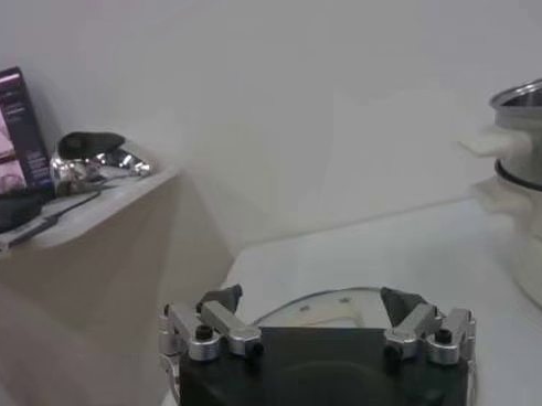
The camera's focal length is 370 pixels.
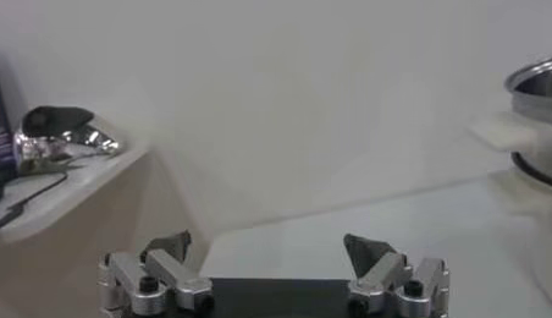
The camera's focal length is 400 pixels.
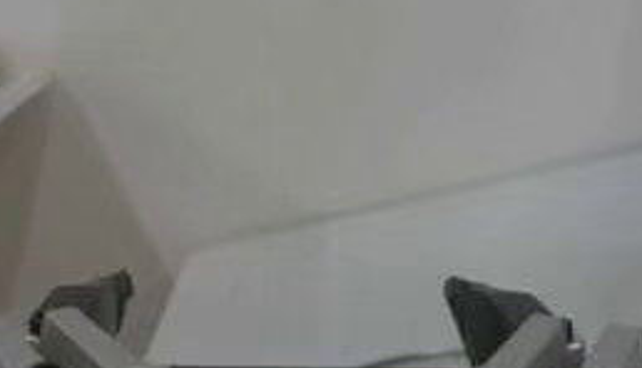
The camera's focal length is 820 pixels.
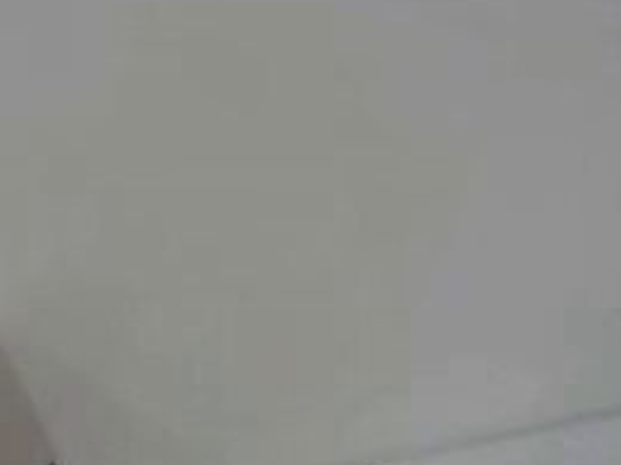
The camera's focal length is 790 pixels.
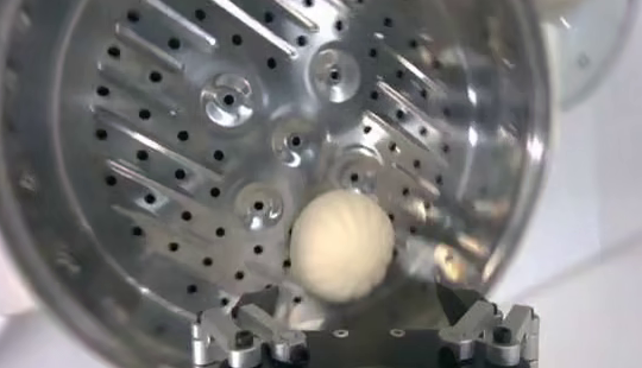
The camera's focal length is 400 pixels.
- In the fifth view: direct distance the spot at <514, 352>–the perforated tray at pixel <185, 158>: 0.21 m
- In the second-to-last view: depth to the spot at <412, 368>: 0.69 m
